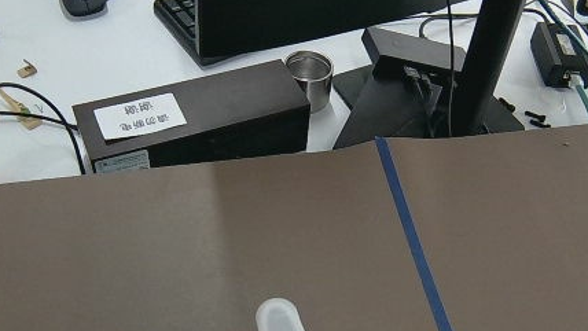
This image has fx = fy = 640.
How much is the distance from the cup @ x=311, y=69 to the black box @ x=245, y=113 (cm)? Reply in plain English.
Estimated: 13.0cm.

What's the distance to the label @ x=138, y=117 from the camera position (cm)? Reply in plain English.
It's about 62.9cm away.

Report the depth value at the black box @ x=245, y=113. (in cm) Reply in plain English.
The black box @ x=245, y=113 sits about 64.4cm away.

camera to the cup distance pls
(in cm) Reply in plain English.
It's roughly 73.5cm from the lens.

